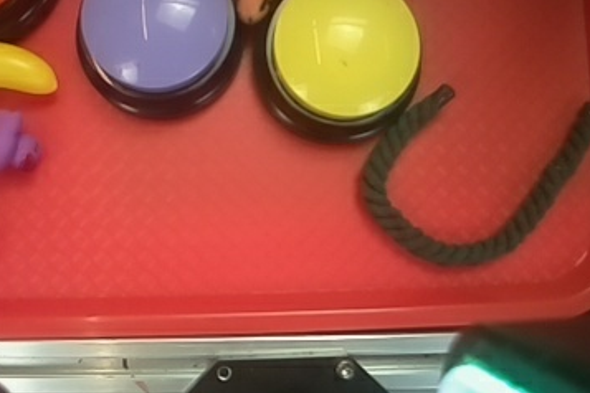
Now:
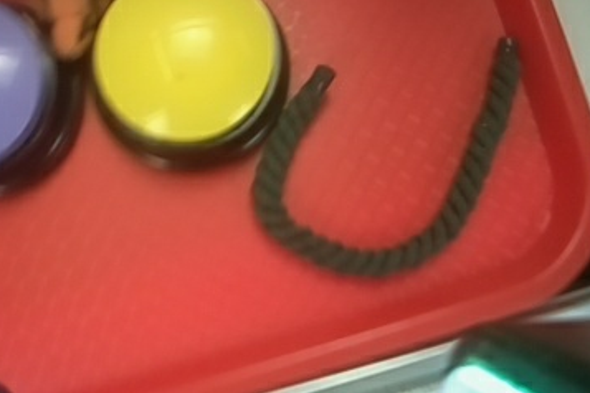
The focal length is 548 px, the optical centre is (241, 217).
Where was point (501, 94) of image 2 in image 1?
[577, 147]
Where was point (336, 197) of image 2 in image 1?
[425, 193]
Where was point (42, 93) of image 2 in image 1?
[221, 45]
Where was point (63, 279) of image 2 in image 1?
[186, 201]
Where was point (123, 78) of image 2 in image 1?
[293, 52]
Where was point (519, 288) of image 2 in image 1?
[551, 302]
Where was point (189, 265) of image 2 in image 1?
[292, 216]
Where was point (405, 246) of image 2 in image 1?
[470, 247]
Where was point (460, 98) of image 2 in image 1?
[542, 141]
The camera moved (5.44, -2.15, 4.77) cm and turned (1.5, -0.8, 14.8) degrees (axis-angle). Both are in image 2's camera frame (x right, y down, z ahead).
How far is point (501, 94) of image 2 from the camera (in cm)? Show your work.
Same point in image 1: (577, 147)
Lens distortion: too large to triangulate
Estimated depth ≈ 23.9 cm
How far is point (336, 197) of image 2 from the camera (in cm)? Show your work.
Same point in image 1: (425, 193)
Lens distortion: small
With the camera's turn undone = (425, 193) rotated by (-1.5, 0.8, -14.8) degrees = (423, 160)
Disparity in x = 423 − 336 = 87 px
Pixels from centre = 423 − 241 = 182 px
Depth = (focal length × move right − pixels from centre × move ahead) / disparity = (548 × 5.44 − 182 × 4.77) / 87 = (2981.12 − 868.14) / 87 = 2112.98 / 87 = 24.3 cm
